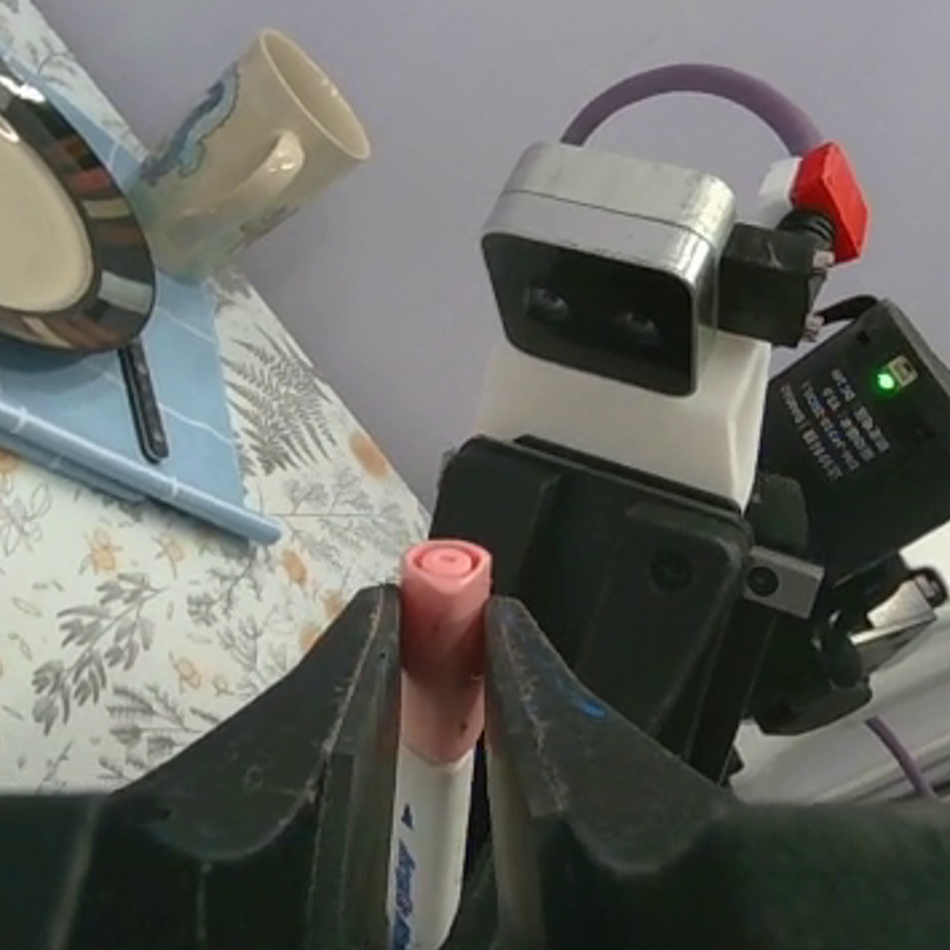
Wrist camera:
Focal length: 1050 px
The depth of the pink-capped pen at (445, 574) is 5.4 inches.
